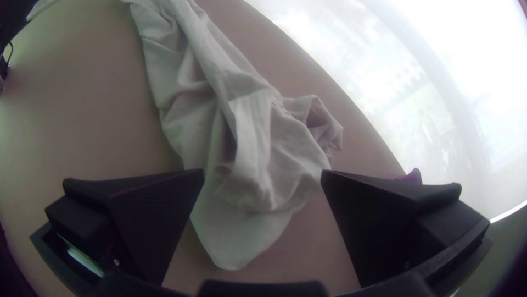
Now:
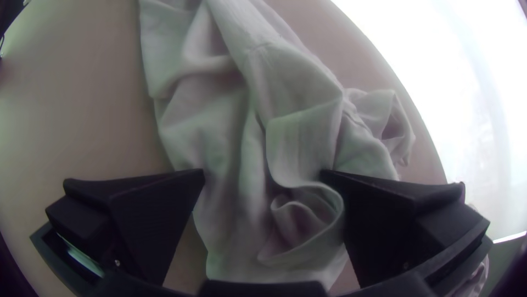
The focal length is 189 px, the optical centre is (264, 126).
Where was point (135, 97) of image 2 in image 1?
[146, 107]
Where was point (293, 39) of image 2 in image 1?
[247, 69]
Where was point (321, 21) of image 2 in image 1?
[274, 52]
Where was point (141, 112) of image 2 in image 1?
[150, 117]
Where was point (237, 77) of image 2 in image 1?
[209, 94]
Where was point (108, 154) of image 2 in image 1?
[127, 143]
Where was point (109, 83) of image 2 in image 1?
[126, 98]
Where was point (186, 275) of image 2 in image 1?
hidden
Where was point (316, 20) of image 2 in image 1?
[269, 52]
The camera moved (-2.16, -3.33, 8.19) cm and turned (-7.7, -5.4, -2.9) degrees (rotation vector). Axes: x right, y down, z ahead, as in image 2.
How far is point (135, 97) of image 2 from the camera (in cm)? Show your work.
Match in image 1: (146, 107)
Lens distortion: too large to triangulate
Depth ~ 12.4 cm
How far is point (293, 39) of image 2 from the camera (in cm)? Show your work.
Match in image 1: (247, 69)
Lens distortion: too large to triangulate
Depth ~ 15.7 cm
